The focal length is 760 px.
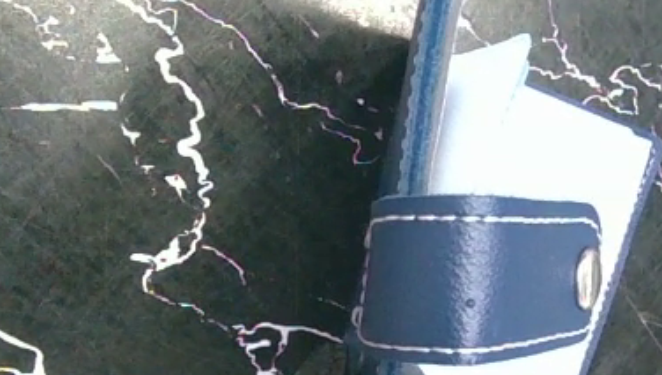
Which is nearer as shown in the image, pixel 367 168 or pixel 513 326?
pixel 513 326

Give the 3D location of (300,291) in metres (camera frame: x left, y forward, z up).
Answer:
(0.007, 0.181, -0.025)

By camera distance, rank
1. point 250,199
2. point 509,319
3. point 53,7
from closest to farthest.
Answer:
1. point 509,319
2. point 53,7
3. point 250,199

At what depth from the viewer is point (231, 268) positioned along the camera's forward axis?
0.568 feet

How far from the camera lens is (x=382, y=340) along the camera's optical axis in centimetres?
10.0

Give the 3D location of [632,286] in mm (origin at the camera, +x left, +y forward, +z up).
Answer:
(-92, 224, -30)

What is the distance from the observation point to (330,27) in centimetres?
17.3

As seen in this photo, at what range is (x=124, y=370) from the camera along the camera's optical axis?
0.549 feet

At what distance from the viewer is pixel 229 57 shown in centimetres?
16.5

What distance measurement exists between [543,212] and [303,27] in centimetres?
8.4

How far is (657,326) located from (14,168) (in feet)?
0.617

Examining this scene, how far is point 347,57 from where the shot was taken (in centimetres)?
17.6

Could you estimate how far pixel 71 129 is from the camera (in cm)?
15.5

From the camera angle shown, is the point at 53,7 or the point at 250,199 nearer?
the point at 53,7

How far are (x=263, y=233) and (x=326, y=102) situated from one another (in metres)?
0.033

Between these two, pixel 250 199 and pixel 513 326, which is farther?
pixel 250 199

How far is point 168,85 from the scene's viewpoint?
161 millimetres

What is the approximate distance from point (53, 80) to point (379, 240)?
83 millimetres

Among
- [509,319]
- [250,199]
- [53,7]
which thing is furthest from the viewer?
[250,199]

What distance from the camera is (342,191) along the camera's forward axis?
0.181 m

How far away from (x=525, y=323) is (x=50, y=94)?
0.103 metres

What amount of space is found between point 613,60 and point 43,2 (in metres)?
0.141

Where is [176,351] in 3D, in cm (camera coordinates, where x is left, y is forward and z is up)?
(3.5, 17.1, -3.7)
